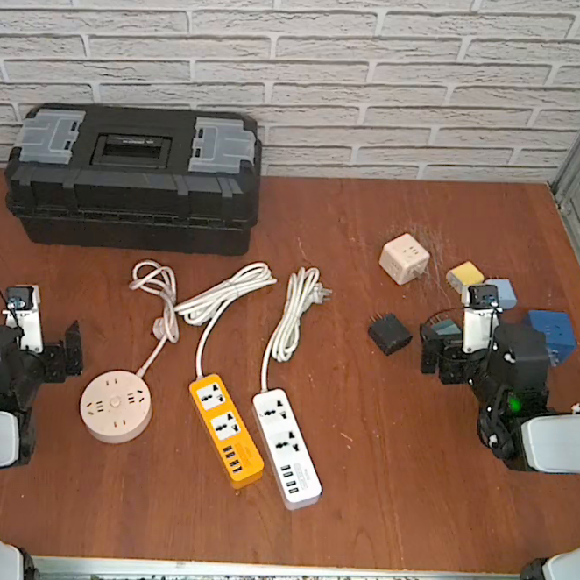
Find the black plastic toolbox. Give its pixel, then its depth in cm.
(126, 180), 100.0 cm
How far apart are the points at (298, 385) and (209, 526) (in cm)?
24.3
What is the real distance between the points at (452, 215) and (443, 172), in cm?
11.2
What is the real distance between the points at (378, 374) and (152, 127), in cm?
54.3
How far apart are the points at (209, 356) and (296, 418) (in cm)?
17.0
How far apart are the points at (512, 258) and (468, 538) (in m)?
0.501
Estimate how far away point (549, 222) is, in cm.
118.7
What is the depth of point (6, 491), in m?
0.866
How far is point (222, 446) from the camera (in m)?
0.875
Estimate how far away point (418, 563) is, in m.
0.810
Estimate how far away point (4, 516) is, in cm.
84.6
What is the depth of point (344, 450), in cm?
91.0
